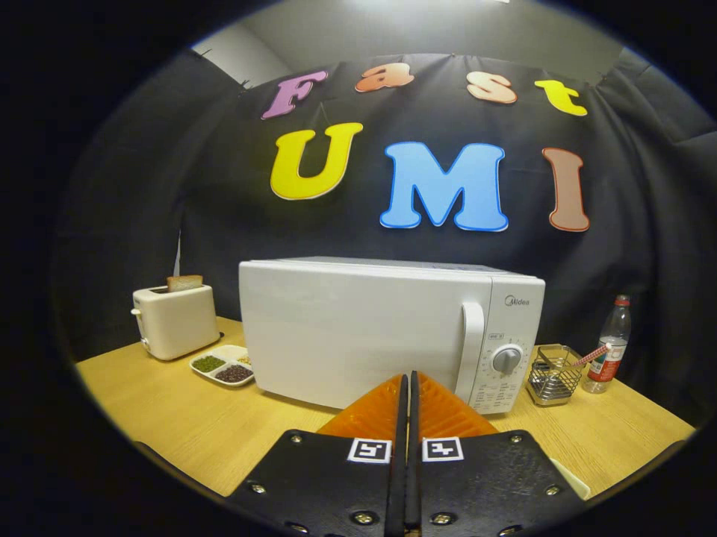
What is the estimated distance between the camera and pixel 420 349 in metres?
0.255

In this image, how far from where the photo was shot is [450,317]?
0.244m

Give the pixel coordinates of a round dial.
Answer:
[507,360]

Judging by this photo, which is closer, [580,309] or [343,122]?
[580,309]

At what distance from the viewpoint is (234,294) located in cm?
77.2

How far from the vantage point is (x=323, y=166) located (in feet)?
2.273

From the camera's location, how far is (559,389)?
0.795 ft

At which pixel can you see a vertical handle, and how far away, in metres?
[472,350], 0.224 metres

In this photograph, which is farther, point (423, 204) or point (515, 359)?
point (423, 204)

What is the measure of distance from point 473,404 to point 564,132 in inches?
36.00

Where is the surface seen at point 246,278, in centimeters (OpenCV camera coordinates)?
(-15.2, 1.4, 30.4)

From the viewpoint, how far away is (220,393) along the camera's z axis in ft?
1.063

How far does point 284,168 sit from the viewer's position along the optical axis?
725 mm

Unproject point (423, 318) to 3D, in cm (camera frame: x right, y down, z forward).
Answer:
(6.8, 6.2, 25.1)

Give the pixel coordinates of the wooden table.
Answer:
[172,425]

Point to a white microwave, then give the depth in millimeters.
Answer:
[374, 327], 265 millimeters

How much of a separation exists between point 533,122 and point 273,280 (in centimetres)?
87.5

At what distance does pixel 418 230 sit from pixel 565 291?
0.446 meters

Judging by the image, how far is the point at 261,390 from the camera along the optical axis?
352 millimetres

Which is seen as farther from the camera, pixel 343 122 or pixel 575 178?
pixel 343 122

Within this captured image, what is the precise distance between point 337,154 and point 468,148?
0.387 m
